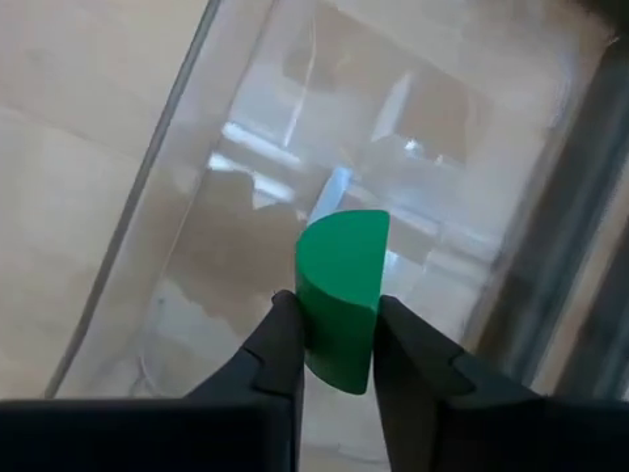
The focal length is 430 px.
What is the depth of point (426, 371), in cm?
6.7
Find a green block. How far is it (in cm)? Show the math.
Pixel: (341, 247)
Endpoints: (323, 379), (346, 211)
Span in the image = sqrt((346 - 323)**2 + (379 - 211)**2) = 170 px
Actual span ~ 4.4 cm
Depth = focal length * actual span / span in the image = 430 * 4.4 / 170 = 11.1 cm
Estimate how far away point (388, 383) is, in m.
0.084
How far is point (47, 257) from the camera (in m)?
0.169
